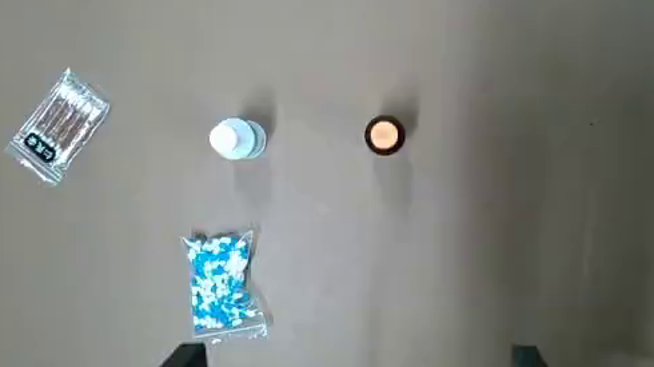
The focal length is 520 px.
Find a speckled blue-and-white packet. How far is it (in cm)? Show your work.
Position in the image: (224, 306)
Endpoints: (218, 236), (231, 333)
Apparent size = √((231 - 218)² + (333 - 236)²) = 98 px
Real size ≈ 12.5 cm
Distance from the camera = focal length × real size / apparent size = 520 × 12.5 / 98 = 66.3 cm
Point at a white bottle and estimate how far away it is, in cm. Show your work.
Position in the image: (236, 139)
Endpoints: (238, 118), (238, 159)
Apparent size = 159 - 118 = 41 px
Real size ≈ 4.5 cm
Distance from the camera = focal length × real size / apparent size = 520 × 4.5 / 41 = 57.1 cm
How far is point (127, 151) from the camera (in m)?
0.644
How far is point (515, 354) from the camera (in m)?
0.141
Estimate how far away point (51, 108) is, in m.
0.640
